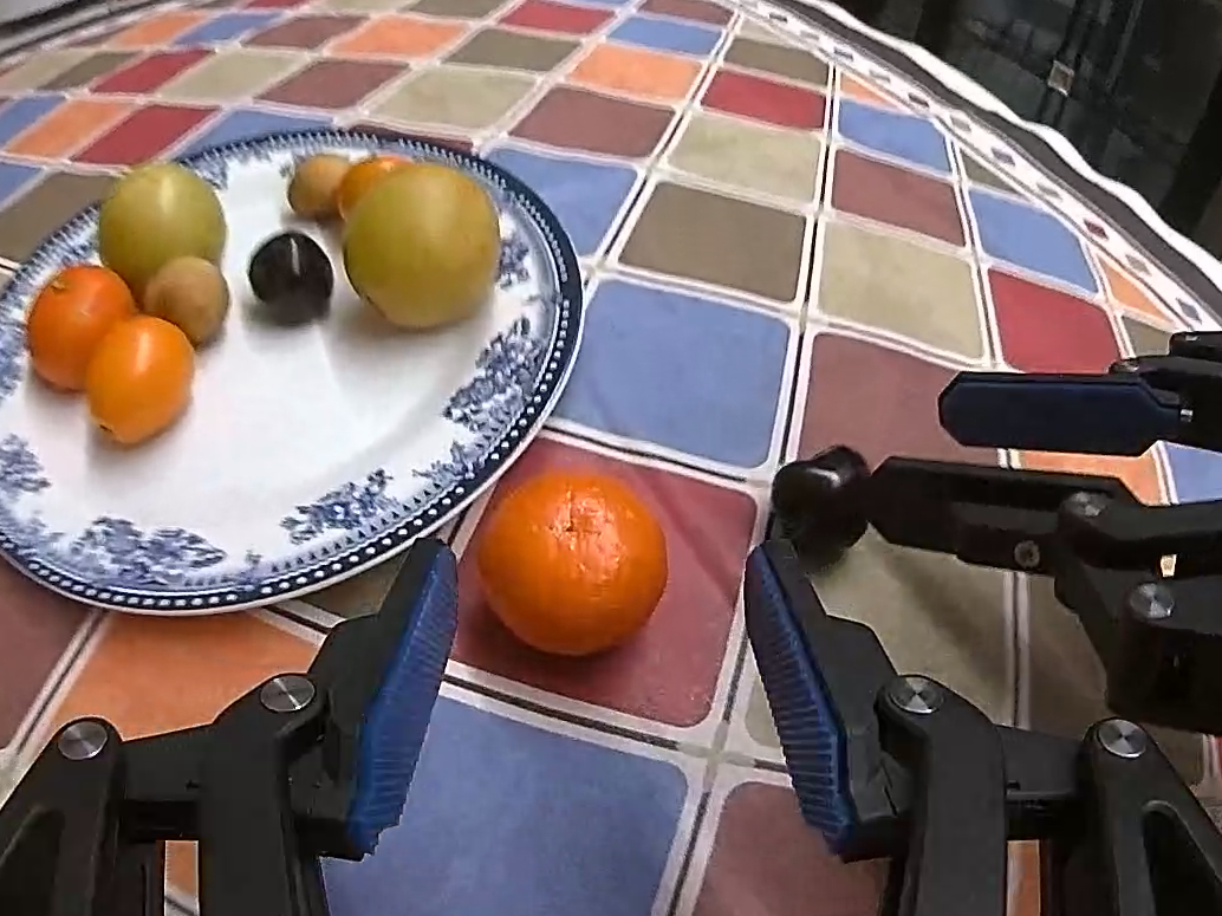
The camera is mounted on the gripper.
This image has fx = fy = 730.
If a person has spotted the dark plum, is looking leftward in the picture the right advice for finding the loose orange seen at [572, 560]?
yes
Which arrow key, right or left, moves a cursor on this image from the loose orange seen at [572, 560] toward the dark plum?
right
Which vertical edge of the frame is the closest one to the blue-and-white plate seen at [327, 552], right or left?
left
